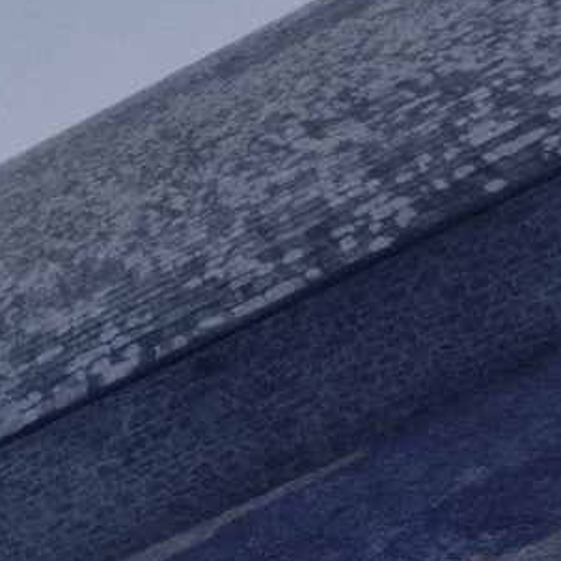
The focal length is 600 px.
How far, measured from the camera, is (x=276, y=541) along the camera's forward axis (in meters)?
7.86

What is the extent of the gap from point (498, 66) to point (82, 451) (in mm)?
10560

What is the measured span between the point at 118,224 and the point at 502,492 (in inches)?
352

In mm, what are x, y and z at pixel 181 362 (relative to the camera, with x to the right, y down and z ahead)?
(-1697, 1412, 9839)

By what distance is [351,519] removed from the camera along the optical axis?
25.0 ft

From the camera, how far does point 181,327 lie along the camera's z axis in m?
9.98

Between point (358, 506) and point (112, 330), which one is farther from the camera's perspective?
point (112, 330)

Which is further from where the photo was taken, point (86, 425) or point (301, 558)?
point (86, 425)

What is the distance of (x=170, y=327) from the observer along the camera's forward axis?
33.0ft

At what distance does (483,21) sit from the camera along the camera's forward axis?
13907 millimetres

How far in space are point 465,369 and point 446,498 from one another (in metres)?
3.44

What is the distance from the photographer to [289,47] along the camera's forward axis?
15.9m

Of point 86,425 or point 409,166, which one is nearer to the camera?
point 86,425

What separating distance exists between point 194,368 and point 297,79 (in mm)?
7861

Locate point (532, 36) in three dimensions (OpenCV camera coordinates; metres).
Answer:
(4.77, -4.60, 12.93)

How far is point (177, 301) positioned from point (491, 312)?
5.26 metres

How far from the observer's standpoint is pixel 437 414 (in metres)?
10.1

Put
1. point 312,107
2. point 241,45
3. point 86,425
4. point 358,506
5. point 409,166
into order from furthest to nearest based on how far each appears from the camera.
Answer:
point 241,45 > point 312,107 > point 409,166 > point 86,425 > point 358,506

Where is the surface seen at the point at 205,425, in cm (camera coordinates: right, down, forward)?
(-129, 250, 982)

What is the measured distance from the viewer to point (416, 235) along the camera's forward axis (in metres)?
9.98

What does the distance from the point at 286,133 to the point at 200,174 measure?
197 cm

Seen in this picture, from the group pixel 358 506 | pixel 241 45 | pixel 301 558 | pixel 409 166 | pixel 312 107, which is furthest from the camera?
pixel 241 45

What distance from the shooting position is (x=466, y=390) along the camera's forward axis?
1020 centimetres
